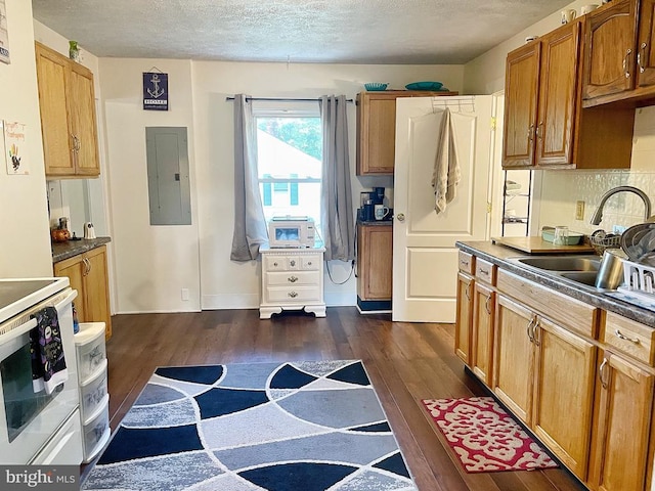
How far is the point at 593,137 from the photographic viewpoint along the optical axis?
8.17 ft

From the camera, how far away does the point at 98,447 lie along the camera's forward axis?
91.9 inches

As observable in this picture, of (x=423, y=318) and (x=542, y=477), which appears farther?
(x=423, y=318)

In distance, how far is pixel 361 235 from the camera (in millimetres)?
4621

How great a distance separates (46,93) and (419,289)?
324 cm

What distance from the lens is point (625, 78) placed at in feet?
6.95

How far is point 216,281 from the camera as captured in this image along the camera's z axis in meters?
4.88

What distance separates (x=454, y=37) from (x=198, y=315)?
11.3ft

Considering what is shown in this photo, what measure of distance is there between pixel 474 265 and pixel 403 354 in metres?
1.03

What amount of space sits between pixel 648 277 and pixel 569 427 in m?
0.74

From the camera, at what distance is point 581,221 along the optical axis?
115 inches

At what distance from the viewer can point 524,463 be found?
2244 millimetres

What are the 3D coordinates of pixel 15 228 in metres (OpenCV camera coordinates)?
(-1.46, -0.08, 2.21)

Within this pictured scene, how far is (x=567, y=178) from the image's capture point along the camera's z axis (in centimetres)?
306

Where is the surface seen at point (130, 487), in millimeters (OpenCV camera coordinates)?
(-862, 1059, 2064)

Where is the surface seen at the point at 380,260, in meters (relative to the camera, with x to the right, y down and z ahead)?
(0.52, 0.15, 4.62)

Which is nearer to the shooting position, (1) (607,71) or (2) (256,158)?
(1) (607,71)

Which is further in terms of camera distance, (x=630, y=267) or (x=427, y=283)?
(x=427, y=283)

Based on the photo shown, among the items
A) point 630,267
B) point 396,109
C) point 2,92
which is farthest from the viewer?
point 396,109

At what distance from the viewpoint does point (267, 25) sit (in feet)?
11.4

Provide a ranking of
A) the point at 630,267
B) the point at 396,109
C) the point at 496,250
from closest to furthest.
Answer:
the point at 630,267 → the point at 496,250 → the point at 396,109

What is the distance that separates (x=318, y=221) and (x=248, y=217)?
75 cm

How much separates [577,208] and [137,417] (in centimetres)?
292
